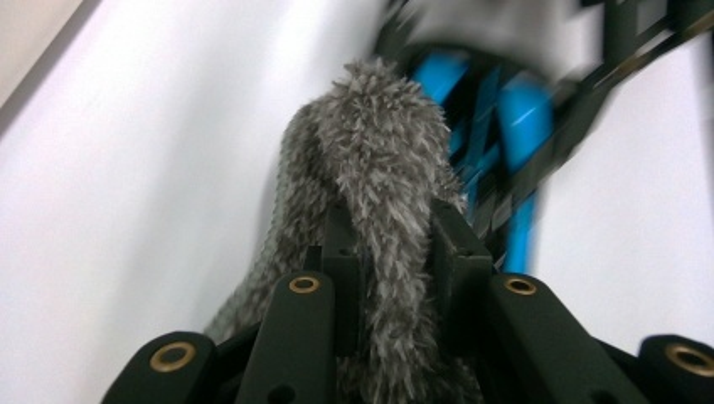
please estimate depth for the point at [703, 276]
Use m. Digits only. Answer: 0.151
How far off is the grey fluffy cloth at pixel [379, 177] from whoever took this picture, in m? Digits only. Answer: 0.085
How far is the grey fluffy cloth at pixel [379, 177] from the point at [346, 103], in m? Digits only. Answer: 0.022
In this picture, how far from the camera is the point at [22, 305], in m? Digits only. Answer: 0.136
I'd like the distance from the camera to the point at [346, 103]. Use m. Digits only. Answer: 0.092
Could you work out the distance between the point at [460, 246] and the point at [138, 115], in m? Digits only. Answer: 0.153
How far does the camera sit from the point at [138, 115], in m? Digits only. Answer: 0.160
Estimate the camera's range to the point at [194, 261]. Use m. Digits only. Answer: 0.143
